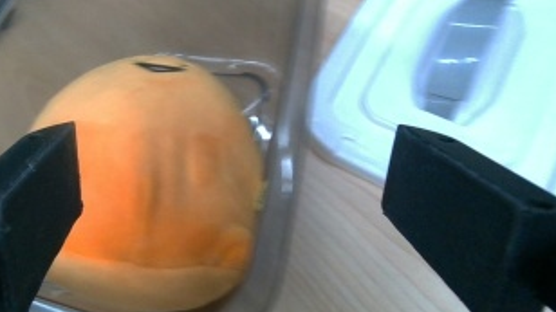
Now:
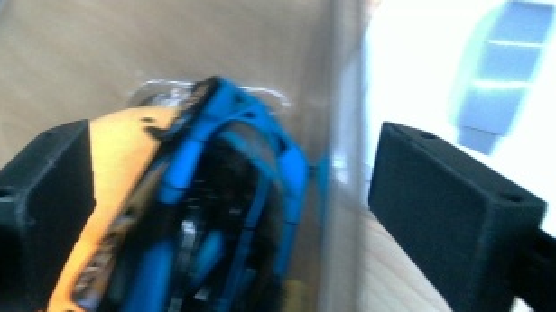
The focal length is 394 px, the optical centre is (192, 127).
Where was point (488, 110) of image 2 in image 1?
[449, 80]
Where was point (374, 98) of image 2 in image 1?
[355, 75]
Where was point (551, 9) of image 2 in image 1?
out of view
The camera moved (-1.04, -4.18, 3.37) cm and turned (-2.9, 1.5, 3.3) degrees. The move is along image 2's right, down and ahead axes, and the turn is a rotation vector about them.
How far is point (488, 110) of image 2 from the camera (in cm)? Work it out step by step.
Match in image 1: (449, 80)
Lens distortion: small
Without the rotation = (449, 80) rotated by (2.9, -1.5, -3.3) degrees = (433, 46)
Shift in y = 46 - 110 = -64 px
Pixels from centre = 46 - 127 = -81 px
Depth = (focal length * move down - pixels from centre * move ahead) / shift = (394 * (-4.18) - (-81) * 3.37) / (-64) = (-1646.92 - (-272.97)) / (-64) = -1373.95 / (-64) = 21.5 cm
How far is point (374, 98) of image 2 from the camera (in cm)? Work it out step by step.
Match in image 1: (355, 75)
Lens distortion: small
Without the rotation = (355, 75) rotated by (2.9, -1.5, -3.3) degrees = (341, 46)
Shift in y = 46 - 98 = -52 px
Pixels from centre = 46 - 127 = -81 px
Depth = (focal length * move down - pixels from centre * move ahead) / shift = (394 * (-4.18) - (-81) * 3.37) / (-52) = (-1646.92 - (-272.97)) / (-52) = -1373.95 / (-52) = 26.4 cm
